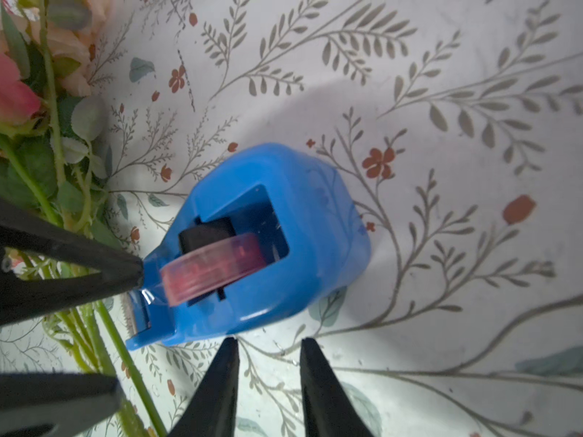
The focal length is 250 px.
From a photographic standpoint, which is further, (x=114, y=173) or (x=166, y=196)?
(x=114, y=173)

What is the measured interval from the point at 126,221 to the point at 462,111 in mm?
216

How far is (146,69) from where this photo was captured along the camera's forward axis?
0.17 metres

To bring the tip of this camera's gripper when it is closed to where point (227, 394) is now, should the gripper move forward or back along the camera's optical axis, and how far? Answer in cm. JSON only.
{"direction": "back", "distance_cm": 2.3}

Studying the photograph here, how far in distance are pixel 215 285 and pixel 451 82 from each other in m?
0.12

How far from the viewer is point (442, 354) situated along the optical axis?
0.329ft

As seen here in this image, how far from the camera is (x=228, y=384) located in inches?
2.89

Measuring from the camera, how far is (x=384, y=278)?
0.11 m

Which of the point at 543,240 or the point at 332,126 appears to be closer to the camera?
the point at 543,240

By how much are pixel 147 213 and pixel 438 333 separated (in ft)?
0.60

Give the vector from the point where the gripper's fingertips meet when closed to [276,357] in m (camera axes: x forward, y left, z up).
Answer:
(0.033, 0.000, -0.018)

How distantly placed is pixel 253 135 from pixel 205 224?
60 mm

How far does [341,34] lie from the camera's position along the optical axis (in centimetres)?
11.6

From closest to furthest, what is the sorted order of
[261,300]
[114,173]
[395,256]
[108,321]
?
[261,300] < [395,256] < [108,321] < [114,173]

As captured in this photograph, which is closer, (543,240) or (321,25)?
(543,240)

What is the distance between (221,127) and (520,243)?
0.14 meters

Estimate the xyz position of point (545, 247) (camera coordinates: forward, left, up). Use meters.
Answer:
(0.089, -0.083, -0.009)

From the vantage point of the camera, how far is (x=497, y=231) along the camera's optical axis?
0.309 feet

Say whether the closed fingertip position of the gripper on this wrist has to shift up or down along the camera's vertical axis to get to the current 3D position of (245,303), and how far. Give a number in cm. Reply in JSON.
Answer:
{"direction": "up", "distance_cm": 2.0}

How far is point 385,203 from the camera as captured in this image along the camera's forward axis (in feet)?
0.35

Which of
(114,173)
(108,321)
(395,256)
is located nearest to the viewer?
(395,256)

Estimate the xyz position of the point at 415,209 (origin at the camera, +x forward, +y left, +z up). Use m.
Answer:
(0.104, -0.049, 0.004)

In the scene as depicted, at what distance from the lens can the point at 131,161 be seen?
18.0 cm

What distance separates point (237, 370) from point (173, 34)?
199mm

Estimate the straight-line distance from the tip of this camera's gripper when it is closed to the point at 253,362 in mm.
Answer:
47

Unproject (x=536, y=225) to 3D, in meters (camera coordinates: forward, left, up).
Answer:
(0.090, -0.081, -0.002)

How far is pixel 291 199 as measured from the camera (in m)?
0.08
